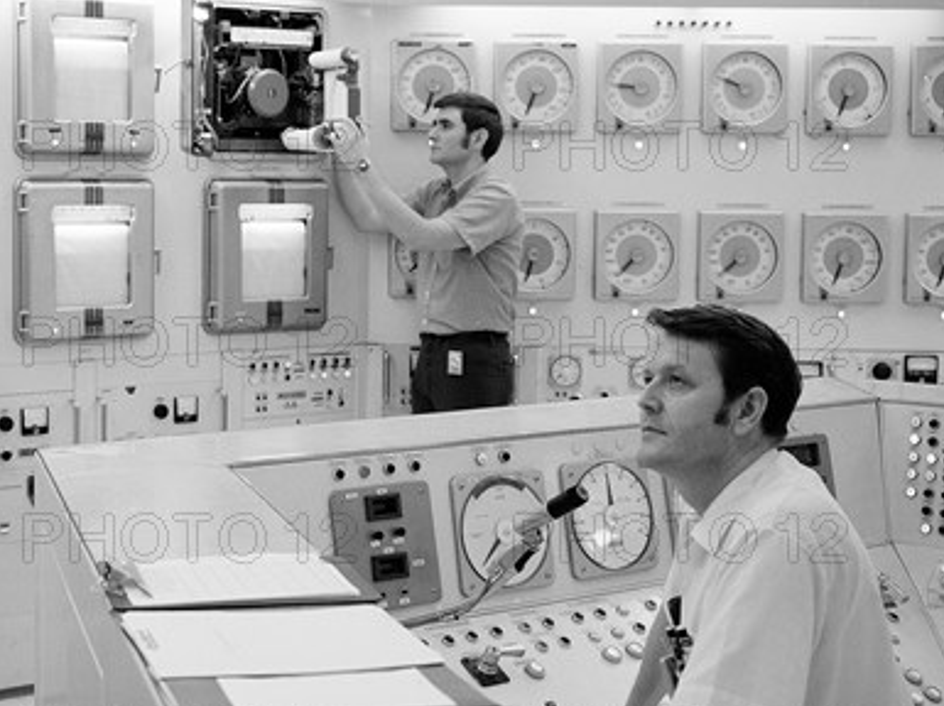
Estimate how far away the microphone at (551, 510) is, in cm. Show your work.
Edge pixels: (517, 534), (586, 489)
Real span across the line of sight ≈ 13.1 cm
Span in pixels = √((586 - 517)² + (534 - 489)²) = 82 px
Focal length ≈ 1450 px
Distance = focal length × real span / span in pixels = 1450 × 13.1 / 82 = 231.6 cm
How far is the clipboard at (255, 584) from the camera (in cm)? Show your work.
Edge pixels: (102, 586), (350, 577)
Real span across the line of sight ≈ 28.7 cm
Span in pixels = √((350 - 102)² + (586 - 577)²) = 248 px
Distance = focal length × real span / span in pixels = 1450 × 28.7 / 248 = 167.8 cm
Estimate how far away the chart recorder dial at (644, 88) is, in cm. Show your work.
Edge pixels: (639, 45), (639, 131)
Real span across the line of sight ≈ 28.2 cm
Span in pixels = 131 - 45 = 86 px
Distance = focal length × real span / span in pixels = 1450 × 28.2 / 86 = 475.5 cm
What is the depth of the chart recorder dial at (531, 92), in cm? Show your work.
Edge pixels: (540, 41), (540, 132)
Real span across the line of sight ≈ 29.8 cm
Span in pixels = 132 - 41 = 91 px
Distance = focal length × real span / span in pixels = 1450 × 29.8 / 91 = 474.8 cm
